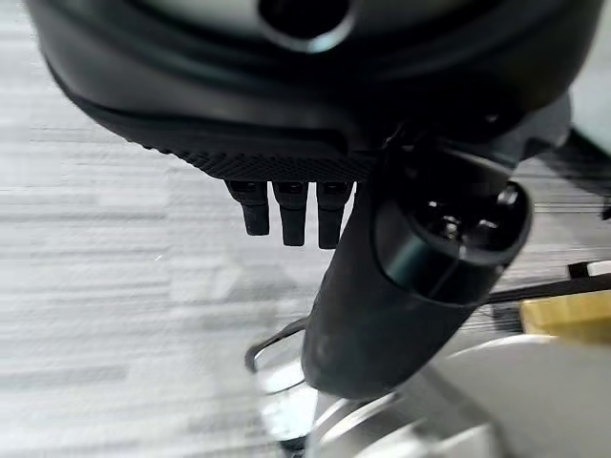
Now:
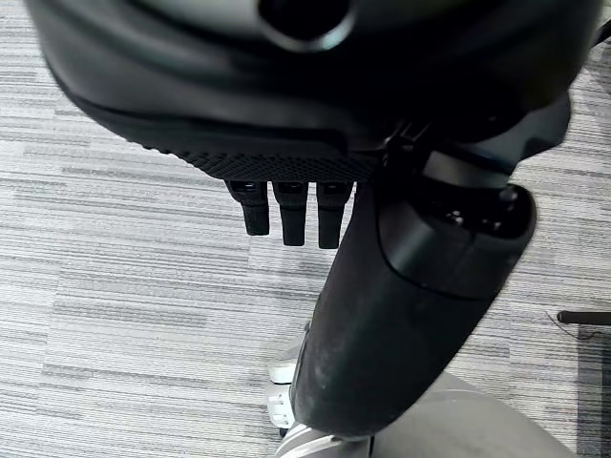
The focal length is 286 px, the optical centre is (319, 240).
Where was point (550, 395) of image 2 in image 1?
hidden
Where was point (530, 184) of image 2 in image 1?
hidden
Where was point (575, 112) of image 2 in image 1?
hidden
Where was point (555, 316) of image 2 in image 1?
hidden
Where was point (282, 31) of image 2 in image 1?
on the gripper
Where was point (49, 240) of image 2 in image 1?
out of view
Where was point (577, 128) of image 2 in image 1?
hidden
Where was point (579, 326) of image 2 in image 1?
[489, 308]
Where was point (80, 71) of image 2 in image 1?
on the gripper
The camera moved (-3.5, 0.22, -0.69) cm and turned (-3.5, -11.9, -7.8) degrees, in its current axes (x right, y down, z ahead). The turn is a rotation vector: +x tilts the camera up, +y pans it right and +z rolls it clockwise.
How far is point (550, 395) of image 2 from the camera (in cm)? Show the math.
In image 1: hidden, so can't triangulate
Depth ≈ 53.4 cm
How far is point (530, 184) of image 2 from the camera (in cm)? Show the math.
In image 1: hidden, so can't triangulate
Depth ≈ 58.6 cm
